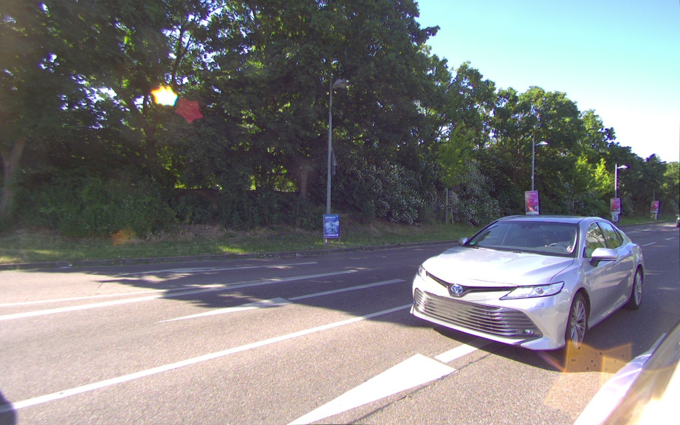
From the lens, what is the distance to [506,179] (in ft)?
110

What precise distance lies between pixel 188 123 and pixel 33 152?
8.09 metres

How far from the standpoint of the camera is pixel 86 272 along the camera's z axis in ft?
26.8

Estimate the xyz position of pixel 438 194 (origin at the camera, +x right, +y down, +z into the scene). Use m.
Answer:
(7.20, -0.96, 24.65)

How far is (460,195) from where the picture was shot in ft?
85.9

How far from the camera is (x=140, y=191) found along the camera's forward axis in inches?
518

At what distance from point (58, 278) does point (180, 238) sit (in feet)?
16.6

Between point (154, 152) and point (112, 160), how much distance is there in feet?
6.46

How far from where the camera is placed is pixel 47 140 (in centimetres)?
1348

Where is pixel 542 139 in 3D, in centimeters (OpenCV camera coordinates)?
(1598, -514, 2717)

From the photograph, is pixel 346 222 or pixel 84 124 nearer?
pixel 84 124

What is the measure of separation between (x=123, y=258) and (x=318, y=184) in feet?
36.3

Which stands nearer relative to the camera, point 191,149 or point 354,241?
point 191,149

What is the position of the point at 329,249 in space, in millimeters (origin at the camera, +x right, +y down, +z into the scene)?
(-206, 1402, 12617)

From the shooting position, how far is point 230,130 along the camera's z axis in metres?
13.2

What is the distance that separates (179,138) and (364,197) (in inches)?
407

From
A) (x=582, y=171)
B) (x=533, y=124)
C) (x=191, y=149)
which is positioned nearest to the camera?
(x=191, y=149)

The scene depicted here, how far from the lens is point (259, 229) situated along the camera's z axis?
14.7 metres

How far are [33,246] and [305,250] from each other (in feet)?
26.0

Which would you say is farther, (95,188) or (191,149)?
(95,188)

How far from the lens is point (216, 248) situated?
1118cm

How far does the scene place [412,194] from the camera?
2229cm

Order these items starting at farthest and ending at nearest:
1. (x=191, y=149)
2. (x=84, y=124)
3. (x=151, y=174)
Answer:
(x=151, y=174) > (x=84, y=124) > (x=191, y=149)
